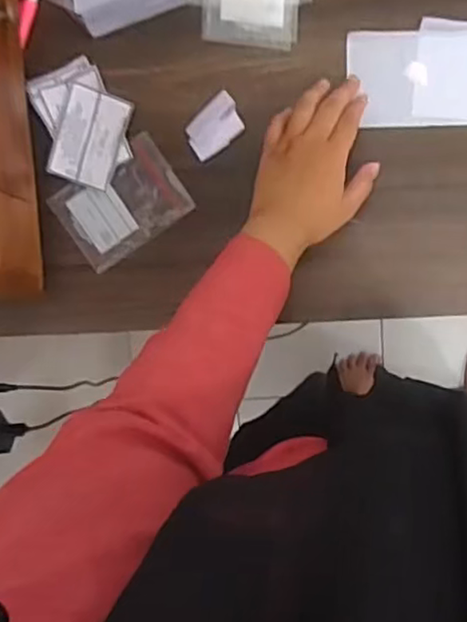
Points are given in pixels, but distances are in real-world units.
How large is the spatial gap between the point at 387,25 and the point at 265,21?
9.8cm

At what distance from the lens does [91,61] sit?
0.566 metres

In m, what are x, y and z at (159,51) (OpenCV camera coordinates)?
(-0.052, -0.202, 0.558)

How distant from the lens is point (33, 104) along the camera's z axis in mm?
560

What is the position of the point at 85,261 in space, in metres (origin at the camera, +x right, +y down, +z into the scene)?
(-0.118, -0.036, 0.565)

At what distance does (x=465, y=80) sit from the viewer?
1.696 ft

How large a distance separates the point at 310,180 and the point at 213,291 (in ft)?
0.430

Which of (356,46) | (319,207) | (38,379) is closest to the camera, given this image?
(319,207)

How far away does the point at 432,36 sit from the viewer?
1.705 ft

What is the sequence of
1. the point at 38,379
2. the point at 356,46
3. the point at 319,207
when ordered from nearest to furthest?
1. the point at 319,207
2. the point at 356,46
3. the point at 38,379

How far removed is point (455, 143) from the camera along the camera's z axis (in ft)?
1.708

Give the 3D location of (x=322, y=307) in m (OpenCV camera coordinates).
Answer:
(0.079, -0.001, 0.527)

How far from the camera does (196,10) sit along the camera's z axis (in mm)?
552

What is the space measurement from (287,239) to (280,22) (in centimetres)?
19.4

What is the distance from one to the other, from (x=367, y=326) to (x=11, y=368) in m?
0.670

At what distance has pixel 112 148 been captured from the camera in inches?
21.81

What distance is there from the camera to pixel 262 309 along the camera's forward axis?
16.90 inches

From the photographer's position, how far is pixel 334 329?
1256 millimetres

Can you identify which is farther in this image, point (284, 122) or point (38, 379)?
point (38, 379)

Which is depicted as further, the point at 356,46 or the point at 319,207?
the point at 356,46

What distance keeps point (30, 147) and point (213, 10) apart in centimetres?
18.1

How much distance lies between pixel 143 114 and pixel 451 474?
39.4 cm
